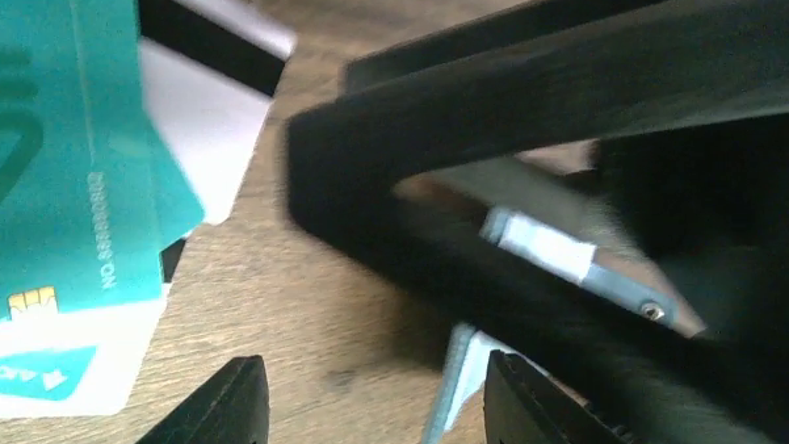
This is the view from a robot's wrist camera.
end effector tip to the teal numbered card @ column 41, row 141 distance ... 82 mm
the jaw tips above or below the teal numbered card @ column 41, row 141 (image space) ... below
